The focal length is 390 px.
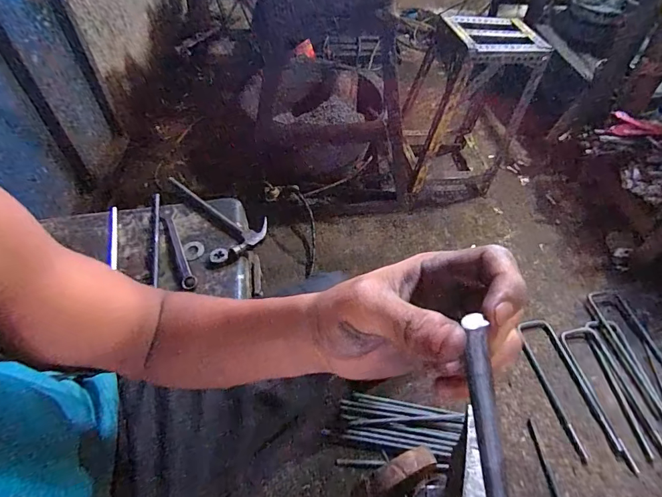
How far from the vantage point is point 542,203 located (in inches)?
56.94

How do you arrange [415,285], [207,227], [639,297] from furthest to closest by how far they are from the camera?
[639,297]
[207,227]
[415,285]

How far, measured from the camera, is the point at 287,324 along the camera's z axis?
0.881 feet

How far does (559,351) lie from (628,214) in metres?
0.574

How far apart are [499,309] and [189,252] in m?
0.715

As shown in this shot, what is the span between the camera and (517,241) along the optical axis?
4.339ft

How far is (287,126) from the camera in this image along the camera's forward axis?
1.592 m

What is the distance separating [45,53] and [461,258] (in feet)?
4.505

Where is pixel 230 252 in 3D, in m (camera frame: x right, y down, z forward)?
(-0.194, 0.008, 0.778)

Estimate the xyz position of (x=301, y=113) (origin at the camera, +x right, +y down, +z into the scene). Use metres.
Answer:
(-0.115, -0.544, 1.585)

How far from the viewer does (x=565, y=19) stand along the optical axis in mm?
1590

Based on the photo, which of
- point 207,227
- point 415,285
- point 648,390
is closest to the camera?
point 415,285

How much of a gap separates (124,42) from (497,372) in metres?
1.838

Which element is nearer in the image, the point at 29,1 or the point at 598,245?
the point at 29,1

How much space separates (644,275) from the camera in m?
1.137

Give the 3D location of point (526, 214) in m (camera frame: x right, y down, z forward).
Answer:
(0.729, -0.126, 1.407)

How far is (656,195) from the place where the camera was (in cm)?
112.4

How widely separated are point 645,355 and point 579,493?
1.539 feet

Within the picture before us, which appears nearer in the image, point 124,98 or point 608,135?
point 608,135

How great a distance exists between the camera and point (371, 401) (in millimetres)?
959

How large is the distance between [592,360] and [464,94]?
842 millimetres

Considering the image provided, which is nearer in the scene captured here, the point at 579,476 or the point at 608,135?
the point at 579,476

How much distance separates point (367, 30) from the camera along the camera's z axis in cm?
175.5
